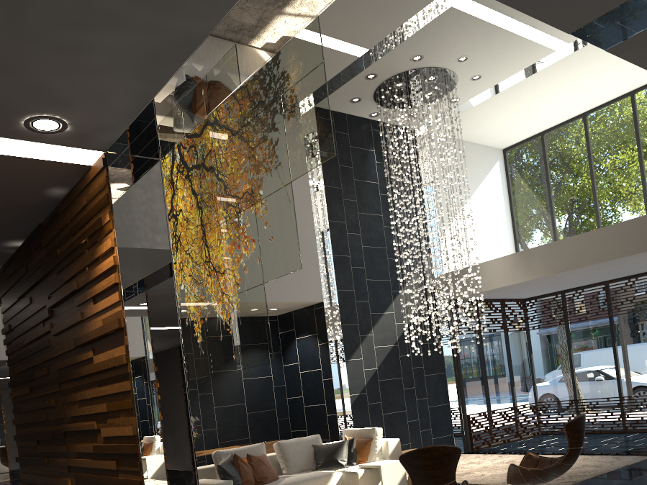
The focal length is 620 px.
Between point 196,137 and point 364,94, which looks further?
point 364,94

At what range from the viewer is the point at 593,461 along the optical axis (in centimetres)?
821

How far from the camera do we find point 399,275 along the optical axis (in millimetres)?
10874

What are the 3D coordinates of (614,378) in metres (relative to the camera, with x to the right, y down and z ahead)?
(5.36, 2.48, 11.28)

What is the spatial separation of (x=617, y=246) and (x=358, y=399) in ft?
14.4

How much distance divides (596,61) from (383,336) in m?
5.30

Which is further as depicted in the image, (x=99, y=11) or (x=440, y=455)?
(x=440, y=455)

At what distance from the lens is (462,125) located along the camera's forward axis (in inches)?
479

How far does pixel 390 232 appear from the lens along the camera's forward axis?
36.0 ft

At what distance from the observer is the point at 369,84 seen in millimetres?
10155

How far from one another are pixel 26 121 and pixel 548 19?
89.7 inches

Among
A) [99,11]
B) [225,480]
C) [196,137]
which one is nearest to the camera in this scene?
[99,11]

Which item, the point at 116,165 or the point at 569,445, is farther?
the point at 569,445

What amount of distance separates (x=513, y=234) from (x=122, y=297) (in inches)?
441

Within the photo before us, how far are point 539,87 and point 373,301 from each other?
174 inches

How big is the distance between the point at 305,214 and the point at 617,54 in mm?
6963

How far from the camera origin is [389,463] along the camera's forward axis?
7086mm

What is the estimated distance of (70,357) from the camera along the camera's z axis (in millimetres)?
3903

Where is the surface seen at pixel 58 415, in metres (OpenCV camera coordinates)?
(-1.84, 1.17, 4.11)

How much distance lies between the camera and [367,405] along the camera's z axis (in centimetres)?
968

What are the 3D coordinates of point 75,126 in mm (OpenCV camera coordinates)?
(-1167, -533, 3082)

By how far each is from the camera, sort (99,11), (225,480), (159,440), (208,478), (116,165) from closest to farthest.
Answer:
1. (99,11)
2. (159,440)
3. (116,165)
4. (225,480)
5. (208,478)

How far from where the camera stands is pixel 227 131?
15.9 ft
